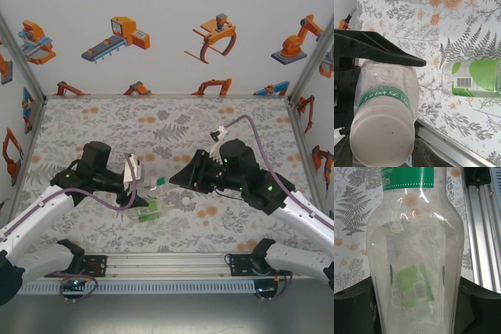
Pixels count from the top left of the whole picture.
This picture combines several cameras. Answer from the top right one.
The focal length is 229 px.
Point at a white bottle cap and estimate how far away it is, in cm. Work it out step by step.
Location: (380, 142)
Edge pixels: (351, 127), (414, 143)
Size in pixels = sqrt((414 - 351)^2 + (143 - 127)^2) = 65 px
Actual size ≈ 3.8 cm
Depth = focal length * actual size / size in pixels = 229 * 3.8 / 65 = 13.4 cm
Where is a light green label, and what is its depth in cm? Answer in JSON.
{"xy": [493, 78], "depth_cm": 30.6}
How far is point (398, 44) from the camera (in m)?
0.550
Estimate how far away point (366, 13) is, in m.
0.645
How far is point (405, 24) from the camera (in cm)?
52.0
